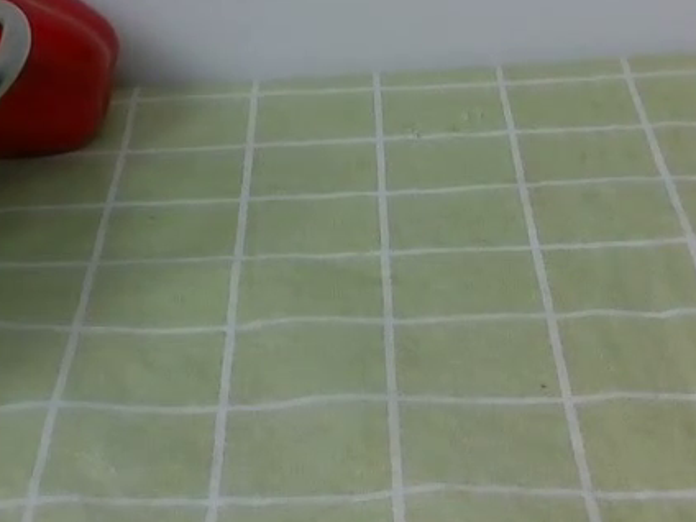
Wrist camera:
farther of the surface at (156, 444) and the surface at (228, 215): the surface at (228, 215)
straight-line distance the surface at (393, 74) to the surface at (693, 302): 19.4 centimeters
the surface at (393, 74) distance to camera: 60.4 centimeters
